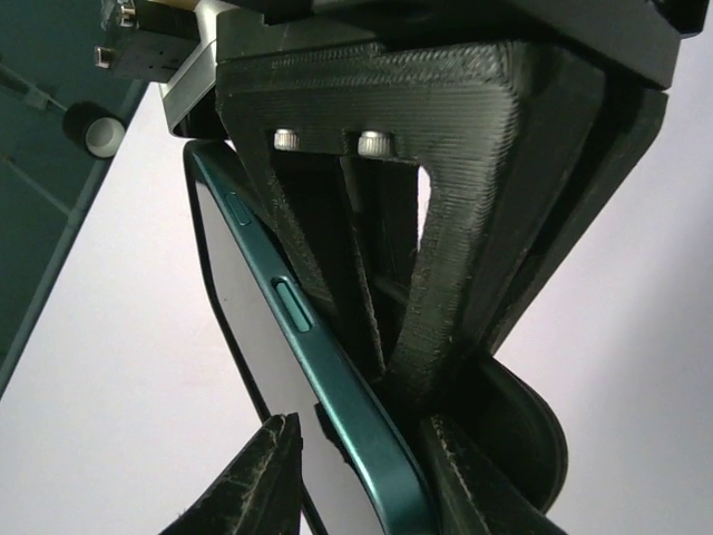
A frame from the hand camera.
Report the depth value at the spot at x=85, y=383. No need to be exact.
About 24 in
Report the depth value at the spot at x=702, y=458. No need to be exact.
About 14 in
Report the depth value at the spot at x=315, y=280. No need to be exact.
About 4 in
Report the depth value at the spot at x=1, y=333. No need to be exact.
About 95 in
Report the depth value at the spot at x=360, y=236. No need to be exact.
About 4 in
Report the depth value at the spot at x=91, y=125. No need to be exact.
About 68 in
